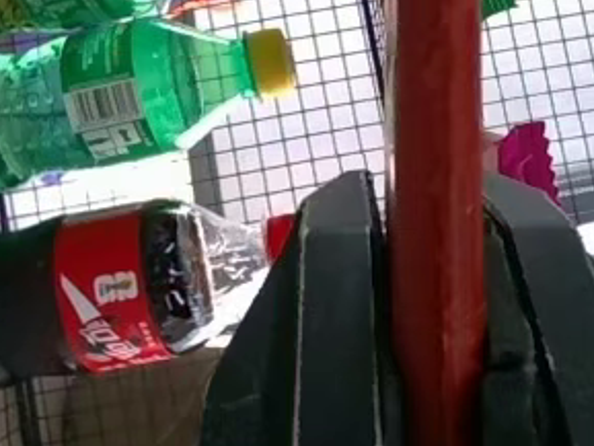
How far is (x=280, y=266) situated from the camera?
0.077m

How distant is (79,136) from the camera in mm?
322

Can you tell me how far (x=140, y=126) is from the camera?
32.1 cm

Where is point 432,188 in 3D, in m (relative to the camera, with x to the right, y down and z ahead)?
(0.010, -0.003, 0.061)

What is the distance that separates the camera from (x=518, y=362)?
6.7 cm

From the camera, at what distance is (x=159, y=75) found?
12.75 inches

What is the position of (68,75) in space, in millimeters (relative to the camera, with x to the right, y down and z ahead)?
(-91, -60, 325)

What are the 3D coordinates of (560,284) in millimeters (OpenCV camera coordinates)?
(23, 5, 72)

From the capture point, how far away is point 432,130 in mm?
60

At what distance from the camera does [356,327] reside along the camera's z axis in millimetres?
69

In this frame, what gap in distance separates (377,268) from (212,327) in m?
0.234

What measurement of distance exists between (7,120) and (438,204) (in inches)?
11.96

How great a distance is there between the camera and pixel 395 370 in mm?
68

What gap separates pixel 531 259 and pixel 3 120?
30.0 cm

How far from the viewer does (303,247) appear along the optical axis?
3.07 inches
